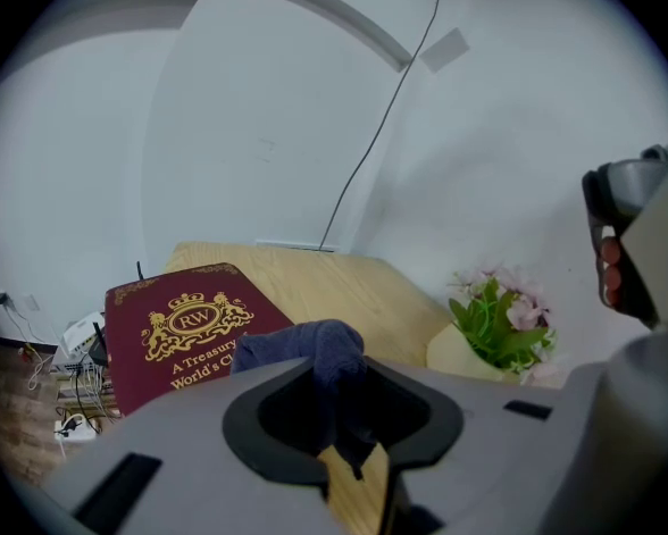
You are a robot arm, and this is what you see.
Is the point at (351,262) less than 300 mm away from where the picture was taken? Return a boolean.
False

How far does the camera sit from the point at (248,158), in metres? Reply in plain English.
The point at (248,158) is at a depth of 0.384 m.

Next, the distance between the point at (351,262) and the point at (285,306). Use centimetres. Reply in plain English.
A straight line from the point at (351,262) to the point at (285,306) would be 28.2 cm long.

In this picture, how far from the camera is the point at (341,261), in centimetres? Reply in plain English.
The camera is separated from the point at (341,261) by 47.6 cm.

